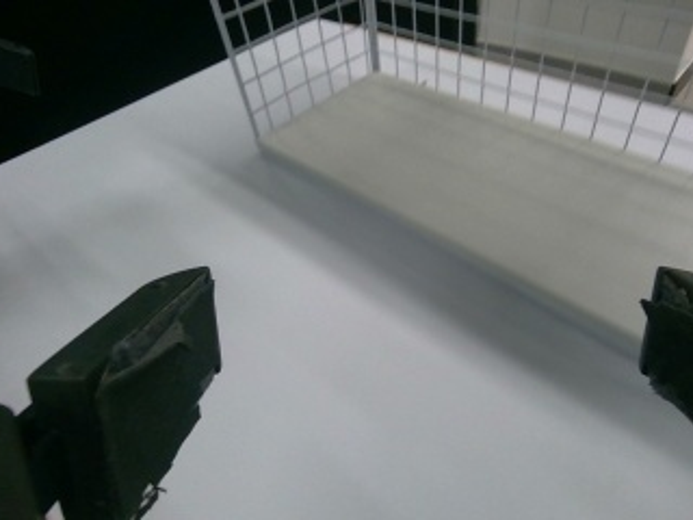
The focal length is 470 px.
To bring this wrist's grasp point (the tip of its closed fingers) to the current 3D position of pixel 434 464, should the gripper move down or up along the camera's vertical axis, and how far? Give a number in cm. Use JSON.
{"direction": "down", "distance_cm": 9.1}

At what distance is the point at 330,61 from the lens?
0.531 meters

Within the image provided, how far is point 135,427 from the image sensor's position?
6.8 cm

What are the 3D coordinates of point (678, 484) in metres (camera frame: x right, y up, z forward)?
(0.146, -0.099, 0.194)

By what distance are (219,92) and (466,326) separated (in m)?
0.392

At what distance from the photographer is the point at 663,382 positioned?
3.23 inches

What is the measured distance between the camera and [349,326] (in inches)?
11.14

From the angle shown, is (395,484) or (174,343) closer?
(174,343)

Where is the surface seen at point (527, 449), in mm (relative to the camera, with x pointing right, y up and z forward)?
(86, -90, 216)

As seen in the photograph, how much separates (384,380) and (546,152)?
0.699 ft

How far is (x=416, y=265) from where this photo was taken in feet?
1.003

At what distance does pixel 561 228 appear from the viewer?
0.938 feet

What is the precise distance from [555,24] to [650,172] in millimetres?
1542

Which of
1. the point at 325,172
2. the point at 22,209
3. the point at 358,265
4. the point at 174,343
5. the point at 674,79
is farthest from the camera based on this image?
the point at 674,79

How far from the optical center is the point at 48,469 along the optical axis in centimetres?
6.0

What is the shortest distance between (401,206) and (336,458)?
168 millimetres

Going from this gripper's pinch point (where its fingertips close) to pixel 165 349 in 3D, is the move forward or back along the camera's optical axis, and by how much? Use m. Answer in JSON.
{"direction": "back", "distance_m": 0.036}

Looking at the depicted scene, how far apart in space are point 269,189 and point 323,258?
9.6 centimetres

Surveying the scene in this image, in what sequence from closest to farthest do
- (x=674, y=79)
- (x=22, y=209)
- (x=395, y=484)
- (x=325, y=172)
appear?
(x=395, y=484) < (x=325, y=172) < (x=22, y=209) < (x=674, y=79)

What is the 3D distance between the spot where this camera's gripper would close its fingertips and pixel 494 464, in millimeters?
146

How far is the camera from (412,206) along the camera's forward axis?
0.322 m

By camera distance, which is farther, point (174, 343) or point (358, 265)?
point (358, 265)

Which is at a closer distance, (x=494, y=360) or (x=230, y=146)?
(x=494, y=360)

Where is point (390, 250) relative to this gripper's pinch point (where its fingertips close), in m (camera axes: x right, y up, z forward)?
(0.012, 0.013, 0.208)

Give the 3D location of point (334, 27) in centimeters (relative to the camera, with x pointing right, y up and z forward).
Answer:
(-1.4, 29.7, 60.2)

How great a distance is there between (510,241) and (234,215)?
0.206 metres

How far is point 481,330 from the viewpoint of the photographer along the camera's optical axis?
264 mm
